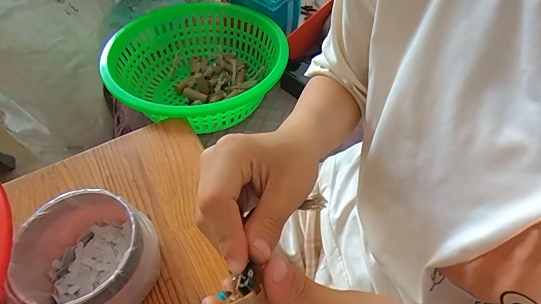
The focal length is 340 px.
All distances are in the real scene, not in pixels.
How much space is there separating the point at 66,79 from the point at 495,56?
0.732 metres

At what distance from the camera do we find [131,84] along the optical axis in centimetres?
64.2

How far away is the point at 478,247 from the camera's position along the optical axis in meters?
0.222

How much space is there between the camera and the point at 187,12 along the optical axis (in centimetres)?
69.4

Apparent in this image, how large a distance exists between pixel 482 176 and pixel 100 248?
36.9 centimetres

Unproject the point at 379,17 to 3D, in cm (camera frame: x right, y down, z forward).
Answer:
(8.9, -11.1, 27.6)

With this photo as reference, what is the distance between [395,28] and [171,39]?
0.555 metres

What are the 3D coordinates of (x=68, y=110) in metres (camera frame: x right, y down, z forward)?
(-0.441, -0.090, 0.718)

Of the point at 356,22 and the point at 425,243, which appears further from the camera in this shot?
the point at 356,22

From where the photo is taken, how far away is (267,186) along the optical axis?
19.2cm

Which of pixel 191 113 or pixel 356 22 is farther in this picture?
pixel 191 113

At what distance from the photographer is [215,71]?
67.8 centimetres

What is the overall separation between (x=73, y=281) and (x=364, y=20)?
393 mm

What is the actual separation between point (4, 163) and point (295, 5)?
1.038 meters

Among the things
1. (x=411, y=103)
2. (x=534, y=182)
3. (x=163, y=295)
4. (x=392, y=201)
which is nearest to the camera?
(x=534, y=182)

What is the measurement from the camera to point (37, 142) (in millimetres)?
813

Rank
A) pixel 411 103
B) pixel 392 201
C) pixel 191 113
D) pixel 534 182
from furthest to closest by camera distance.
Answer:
pixel 191 113 → pixel 392 201 → pixel 411 103 → pixel 534 182

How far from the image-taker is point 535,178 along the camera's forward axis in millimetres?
197

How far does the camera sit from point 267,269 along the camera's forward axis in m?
0.167

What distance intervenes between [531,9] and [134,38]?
0.626 meters

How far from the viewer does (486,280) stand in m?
0.226

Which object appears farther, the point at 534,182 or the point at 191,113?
the point at 191,113

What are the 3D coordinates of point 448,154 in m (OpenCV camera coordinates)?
(0.128, 0.002, 0.248)
